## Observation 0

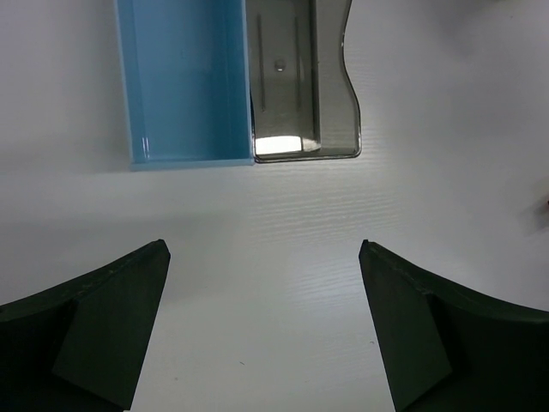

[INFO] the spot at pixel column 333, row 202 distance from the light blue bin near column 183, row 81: 16.3 cm
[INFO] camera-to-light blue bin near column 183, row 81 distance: 26.0 cm
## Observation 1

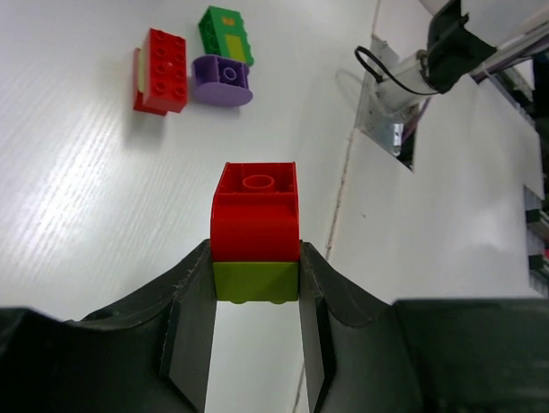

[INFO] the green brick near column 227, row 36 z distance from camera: 36.7 cm
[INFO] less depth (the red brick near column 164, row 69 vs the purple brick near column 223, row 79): The red brick
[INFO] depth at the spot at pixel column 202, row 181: 34.6 cm
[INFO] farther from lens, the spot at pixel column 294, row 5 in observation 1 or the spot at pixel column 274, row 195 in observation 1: The spot at pixel column 294, row 5 in observation 1
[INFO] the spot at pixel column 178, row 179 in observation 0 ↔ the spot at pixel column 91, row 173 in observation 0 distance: 6.4 cm
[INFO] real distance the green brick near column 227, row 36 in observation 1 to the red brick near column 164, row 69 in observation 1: 11.3 cm
